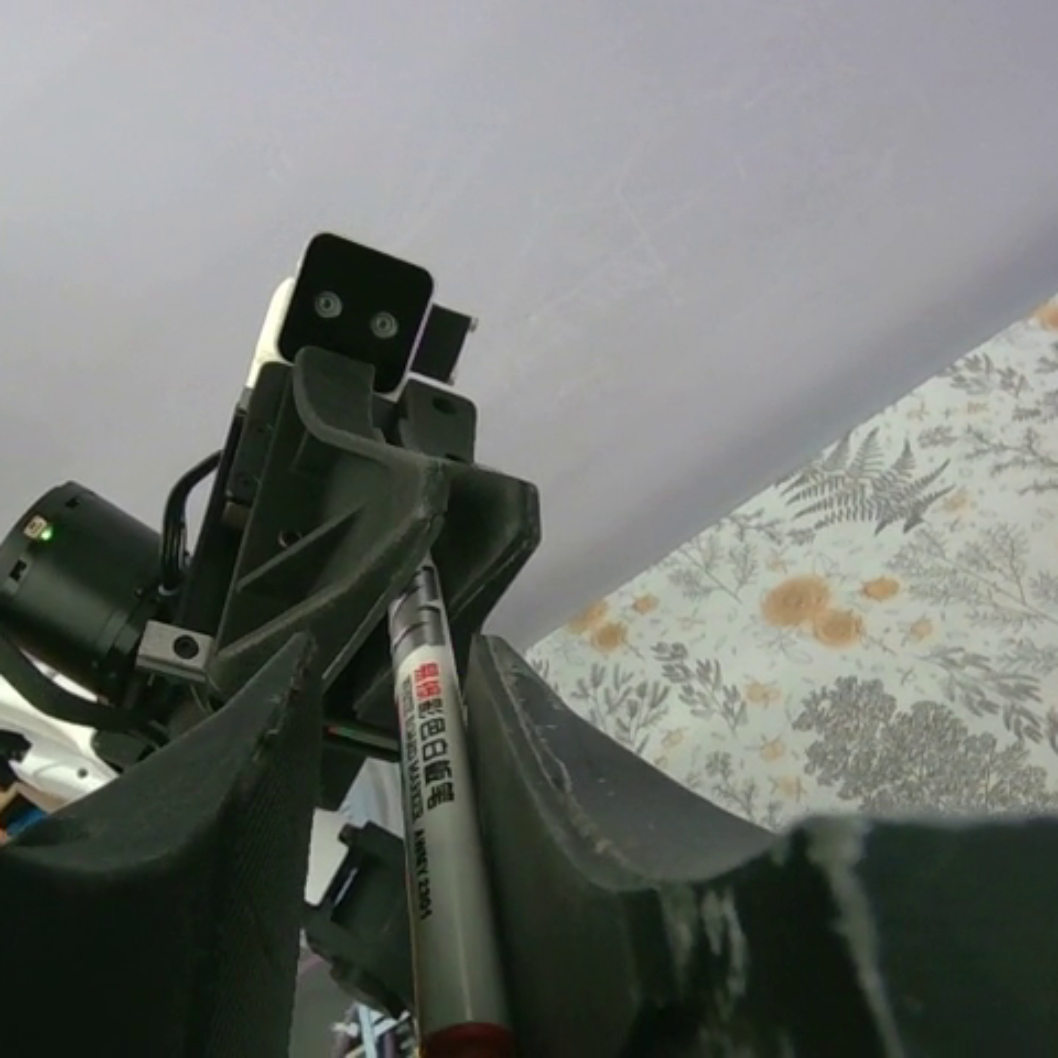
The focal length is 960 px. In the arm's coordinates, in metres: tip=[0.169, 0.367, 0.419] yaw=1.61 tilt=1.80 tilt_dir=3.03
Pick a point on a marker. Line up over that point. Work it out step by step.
Marker: at (474, 997)
Where the gripper would land: (400, 659)
Gap right in the picture ≈ 0.011 m
Gap up in the picture ≈ -0.059 m
Picture right, in the arm's axes = (cos(yaw), sin(yaw)) = (cos(1.61), sin(1.61)) = (-0.039, 0.999)
Picture up, in the arm's axes = (-sin(yaw), cos(yaw)) = (-0.999, -0.039)
Move = gap right * picture right + gap up * picture up = 0.011 * (-0.039, 0.999) + (-0.059) * (-0.999, -0.039) = (0.059, 0.013) m
Target = tip + move = (0.169, 0.367) + (0.059, 0.013) = (0.228, 0.380) m
Distance to move = sqrt(0.059^2 + 0.013^2) = 0.060 m
Already lined up (within 0.02 m)? 0.060 >= 0.02, so no
